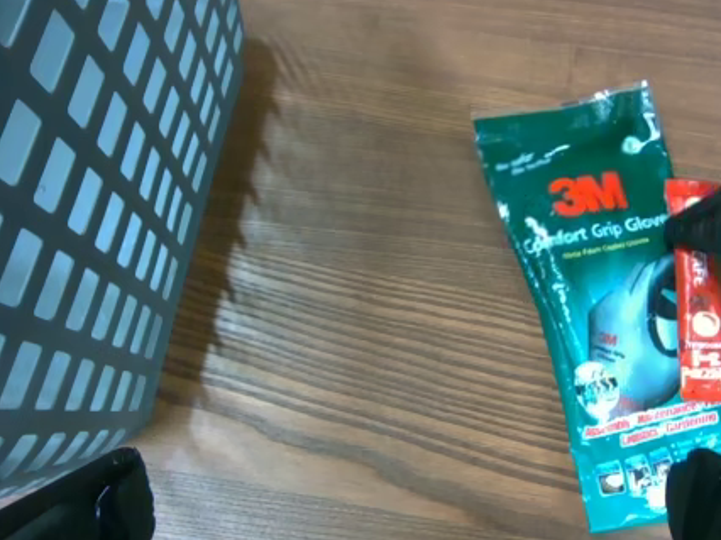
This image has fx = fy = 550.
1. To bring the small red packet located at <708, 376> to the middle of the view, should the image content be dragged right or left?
Left
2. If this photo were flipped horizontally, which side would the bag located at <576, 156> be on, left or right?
Left
